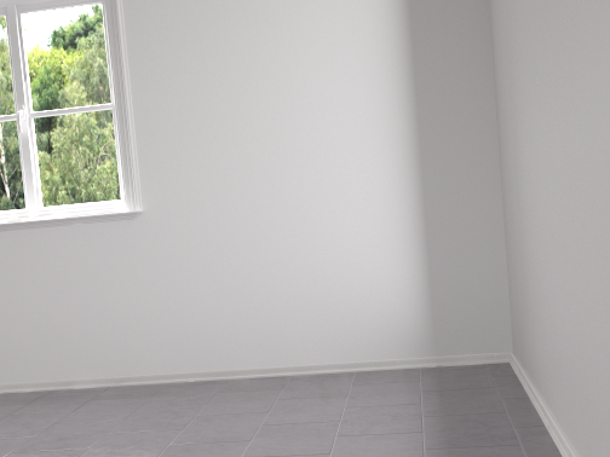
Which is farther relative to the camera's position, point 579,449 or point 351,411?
point 351,411

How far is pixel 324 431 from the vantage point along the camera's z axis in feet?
12.7

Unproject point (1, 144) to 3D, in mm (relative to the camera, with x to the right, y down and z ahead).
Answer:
(-1567, -437, 5478)

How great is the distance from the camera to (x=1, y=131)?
548 cm

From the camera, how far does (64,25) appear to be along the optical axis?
214 inches

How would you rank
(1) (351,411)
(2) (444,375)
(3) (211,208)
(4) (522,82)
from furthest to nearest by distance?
(3) (211,208)
(2) (444,375)
(1) (351,411)
(4) (522,82)

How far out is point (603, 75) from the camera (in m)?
2.31

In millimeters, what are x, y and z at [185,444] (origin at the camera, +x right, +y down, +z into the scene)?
(-430, 782, 3825)

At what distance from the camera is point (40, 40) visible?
17.8 feet

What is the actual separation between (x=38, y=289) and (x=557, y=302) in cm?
286

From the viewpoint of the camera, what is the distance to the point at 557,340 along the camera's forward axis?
3.38m

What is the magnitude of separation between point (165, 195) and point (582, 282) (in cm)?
279

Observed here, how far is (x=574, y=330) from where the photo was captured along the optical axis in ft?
9.83

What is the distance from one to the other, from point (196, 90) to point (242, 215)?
640 millimetres

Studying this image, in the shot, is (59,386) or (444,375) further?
(59,386)

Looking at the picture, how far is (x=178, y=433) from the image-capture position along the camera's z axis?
402 cm

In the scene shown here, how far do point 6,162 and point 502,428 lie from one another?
3.02 meters

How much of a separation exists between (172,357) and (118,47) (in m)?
1.53

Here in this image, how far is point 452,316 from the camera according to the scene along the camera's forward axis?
5.08m

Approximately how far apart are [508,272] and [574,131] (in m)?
2.27

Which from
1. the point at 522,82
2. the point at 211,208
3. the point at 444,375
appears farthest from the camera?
the point at 211,208

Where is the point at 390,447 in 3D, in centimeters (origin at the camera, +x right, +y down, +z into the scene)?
(28, 73, 355)

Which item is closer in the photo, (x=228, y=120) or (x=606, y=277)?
(x=606, y=277)
